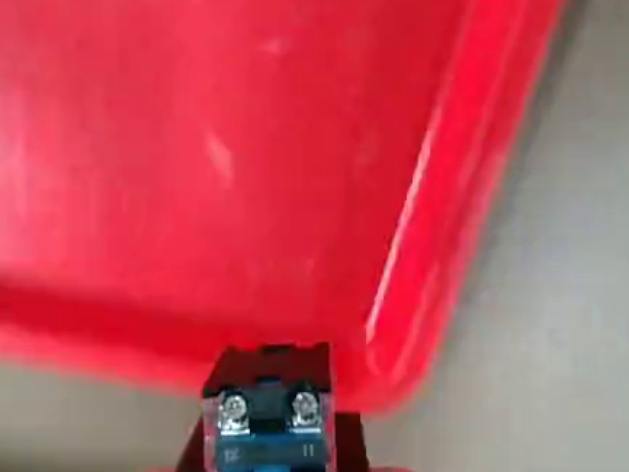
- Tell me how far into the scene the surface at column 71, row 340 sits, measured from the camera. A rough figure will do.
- I'd say 0.25 m.
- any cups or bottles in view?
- No, there are no cups or bottles in view.
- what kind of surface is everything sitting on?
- A plain, light grey-beige surface.
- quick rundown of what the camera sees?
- A shiny red tray with raised edges and a rounded corner fills most of the view, on a plain light grey-beige surface. At the bottom edge there's a dark part with two metal screws and the markings 12 and 11, close to the camera. The tray looks empty in the part that's visible, and the image is a bit blurry.
